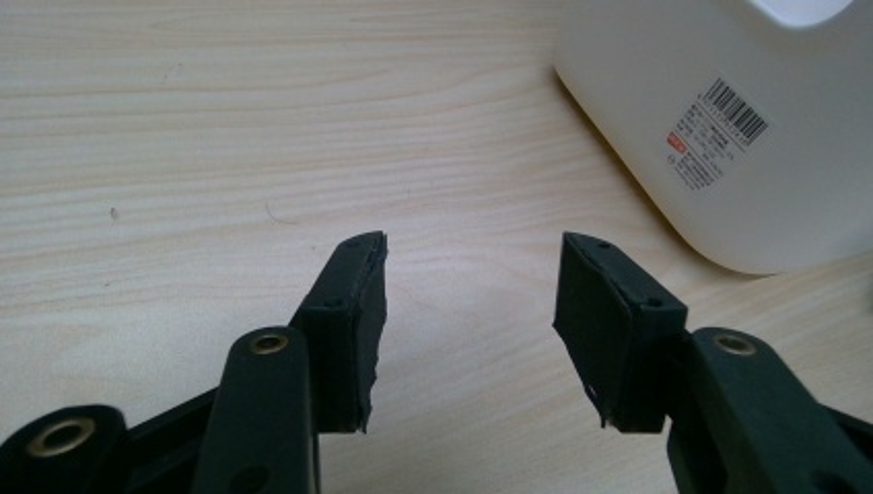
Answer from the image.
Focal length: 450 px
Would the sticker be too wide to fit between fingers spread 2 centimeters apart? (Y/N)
Y
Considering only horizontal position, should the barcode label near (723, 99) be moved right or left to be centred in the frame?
left
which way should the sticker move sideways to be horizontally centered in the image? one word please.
left
